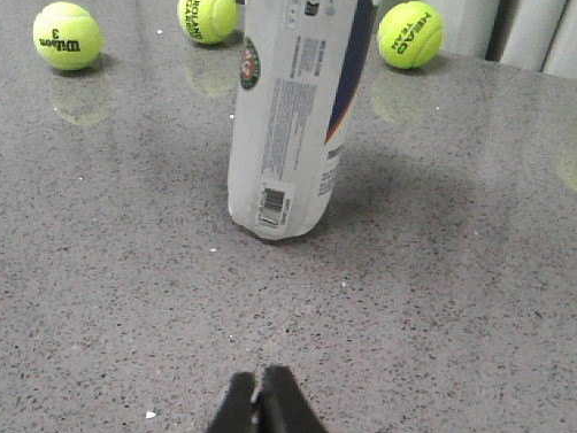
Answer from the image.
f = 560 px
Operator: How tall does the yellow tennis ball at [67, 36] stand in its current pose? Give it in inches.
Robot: As it sits, the yellow tennis ball at [67, 36] is 2.2 inches tall.
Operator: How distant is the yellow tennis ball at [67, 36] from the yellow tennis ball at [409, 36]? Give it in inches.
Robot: The real-world distance between the yellow tennis ball at [409, 36] and the yellow tennis ball at [67, 36] is approximately 13.7 inches.
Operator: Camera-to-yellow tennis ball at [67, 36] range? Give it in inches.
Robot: In this image, the depth of the yellow tennis ball at [67, 36] is roughly 22.8 inches.
